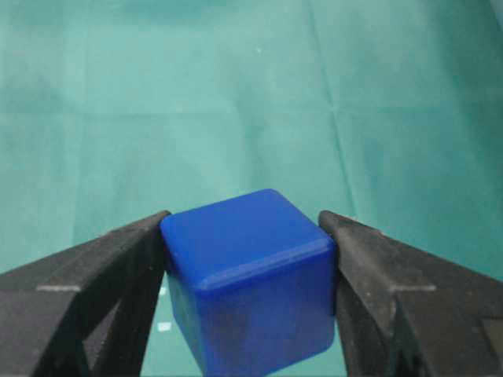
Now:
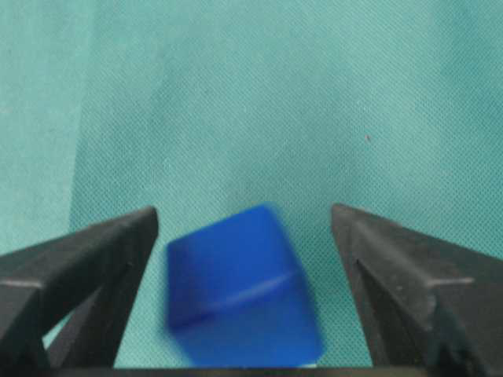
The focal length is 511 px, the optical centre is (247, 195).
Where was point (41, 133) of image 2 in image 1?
[39, 174]
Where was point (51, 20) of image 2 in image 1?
[41, 115]
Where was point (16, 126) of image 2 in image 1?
[25, 171]
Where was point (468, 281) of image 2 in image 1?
on the gripper
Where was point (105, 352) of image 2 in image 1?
on the gripper
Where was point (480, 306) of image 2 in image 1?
on the gripper
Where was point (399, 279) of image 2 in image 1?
on the gripper
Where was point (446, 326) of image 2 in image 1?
on the gripper
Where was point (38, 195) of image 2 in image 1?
[41, 207]
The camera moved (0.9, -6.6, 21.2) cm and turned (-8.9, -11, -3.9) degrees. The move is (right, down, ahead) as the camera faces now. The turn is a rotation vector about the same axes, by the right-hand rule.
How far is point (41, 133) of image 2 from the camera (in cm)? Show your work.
In image 1: (39, 174)
Lens distortion: small
With the camera's turn undone = (39, 174) rotated by (8.9, 11, 3.9) degrees = (148, 86)
Parallax in x = 148 - 41 = 107 px
Pixels from centre = 148 - 247 = -99 px
Depth = (focal length * move right - pixels from centre * move ahead) / parallax = (511 * 0.9 - (-99) * 21.2) / 107 = (459.9 - (-2098.8)) / 107 = 2558.7 / 107 = 23.9 cm
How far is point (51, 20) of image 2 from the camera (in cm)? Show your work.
In image 1: (41, 115)
Lens distortion: small
With the camera's turn undone = (41, 115) rotated by (8.9, 11, 3.9) degrees = (151, 27)
Parallax in x = 151 - 51 = 100 px
Pixels from centre = 151 - 247 = -96 px
Depth = (focal length * move right - pixels from centre * move ahead) / parallax = (511 * 0.9 - (-96) * 21.2) / 100 = (459.9 - (-2035.2)) / 100 = 2495.1 / 100 = 25.0 cm
